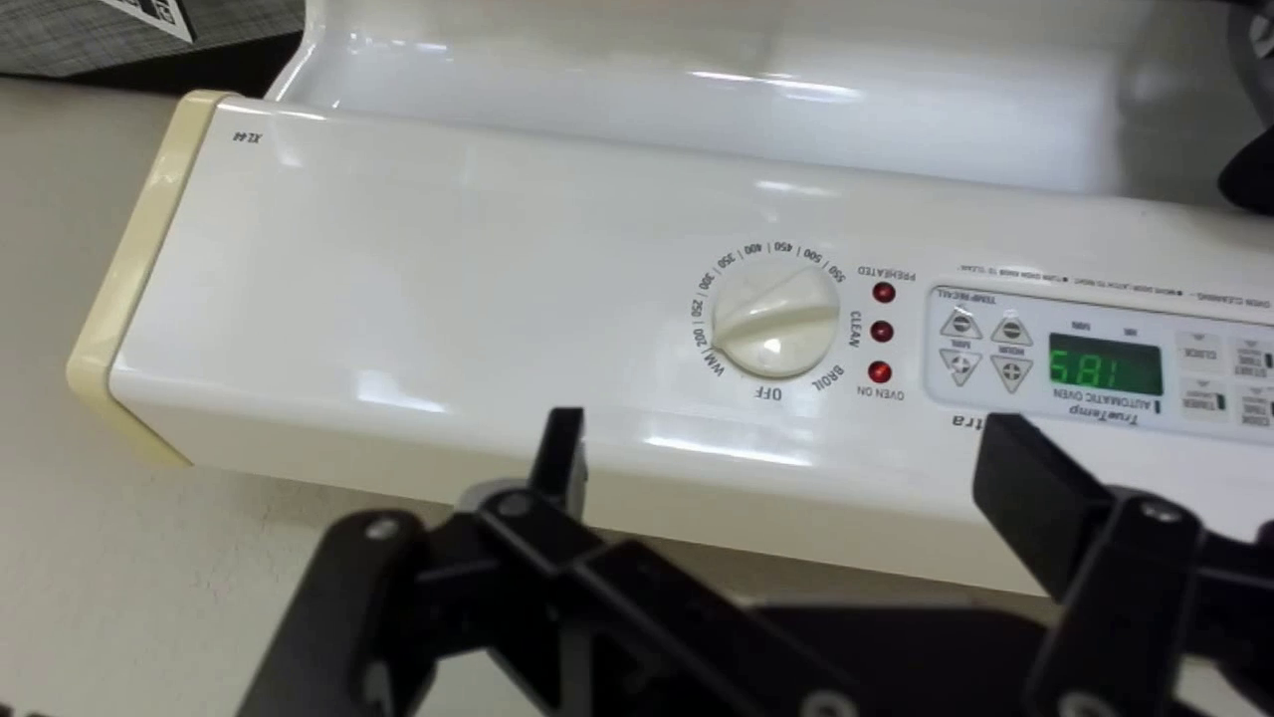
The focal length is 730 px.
<question>Getting the knob to the green-lit display means moving it which way on screen, right or left? Answer in JSON.</question>
<answer>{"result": "right"}</answer>
<question>Is the knob too wide to grasp if the fingers open to 0.03 m? Answer in JSON.</question>
<answer>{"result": true}</answer>
<question>Is the green-lit display too wide to fit in a gripper that opens to 0.01 m? Answer in JSON.</question>
<answer>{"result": true}</answer>
